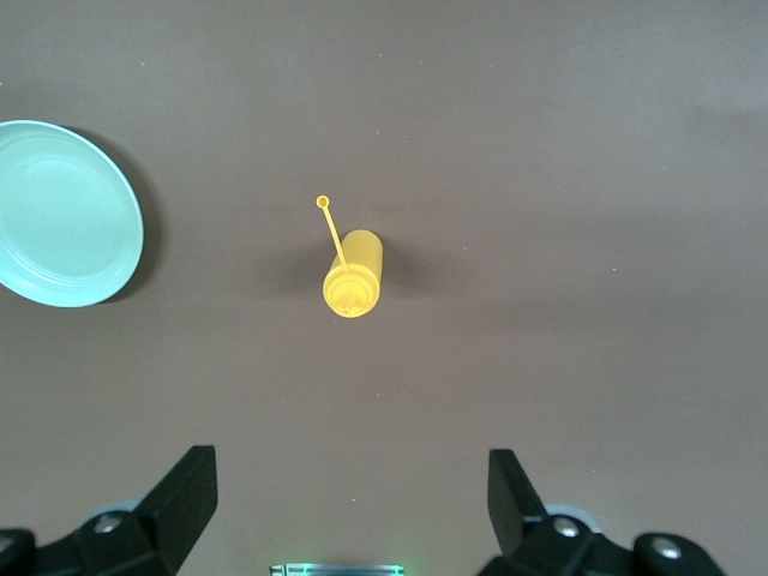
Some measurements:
Is the gripper going to be short of the yellow squeeze bottle at x=353, y=279 even after moving 5 inches in the direction it points? Reply YES or NO.
=> YES.
is it lined up with the yellow squeeze bottle at x=353, y=279 within 0.9 inches or not
Reply YES or NO.
=> NO.
